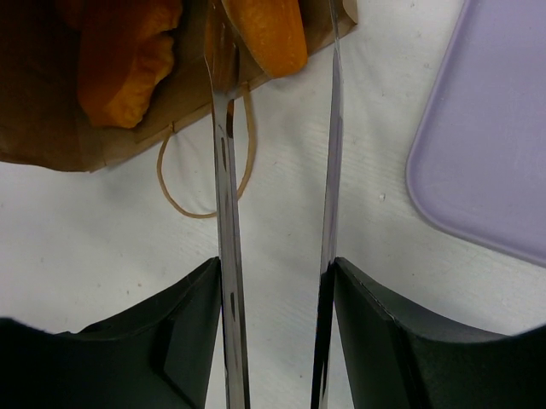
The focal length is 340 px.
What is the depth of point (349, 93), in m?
0.223
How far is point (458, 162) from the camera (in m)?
0.193
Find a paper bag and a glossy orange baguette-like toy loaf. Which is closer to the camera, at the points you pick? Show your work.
Paper bag: at (46, 131), depth: about 28.0 cm
Glossy orange baguette-like toy loaf: at (270, 25), depth: about 19.9 cm
Compare the depths: 19.9 < 28.0
Closer: glossy orange baguette-like toy loaf
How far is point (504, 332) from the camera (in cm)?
18.4
